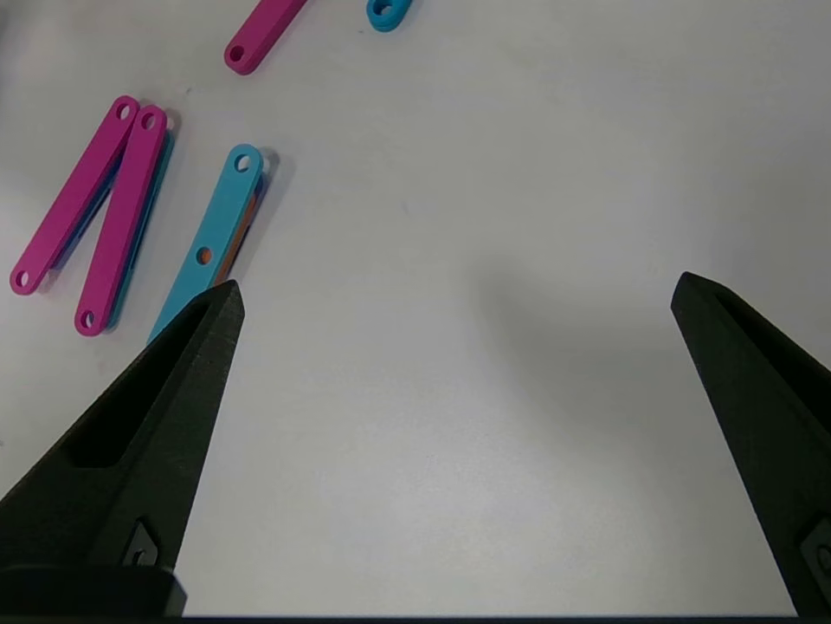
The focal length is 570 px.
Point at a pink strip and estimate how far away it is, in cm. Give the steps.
Position in the image: (100, 157)
Edge pixels: (18, 293), (134, 100)
Apparent size = sqrt((134 - 18)^2 + (293 - 100)^2) = 225 px
Physical size ≈ 12.9 cm
Depth = focal length * physical size / apparent size = 570 * 12.9 / 225 = 32.7 cm
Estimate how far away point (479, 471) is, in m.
0.236
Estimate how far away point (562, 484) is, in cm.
22.6
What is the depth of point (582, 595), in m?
0.218
